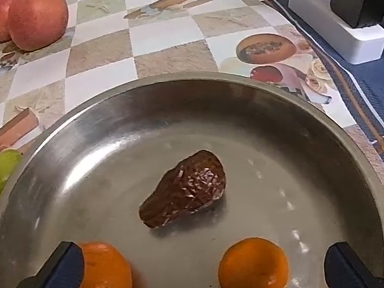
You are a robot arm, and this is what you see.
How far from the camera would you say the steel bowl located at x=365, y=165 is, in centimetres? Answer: 16.1
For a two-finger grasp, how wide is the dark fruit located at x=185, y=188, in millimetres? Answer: 28
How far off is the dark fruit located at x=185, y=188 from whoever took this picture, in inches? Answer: 6.6
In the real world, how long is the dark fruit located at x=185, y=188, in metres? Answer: 0.056
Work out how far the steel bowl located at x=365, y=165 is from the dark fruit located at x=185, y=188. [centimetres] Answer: 10.3
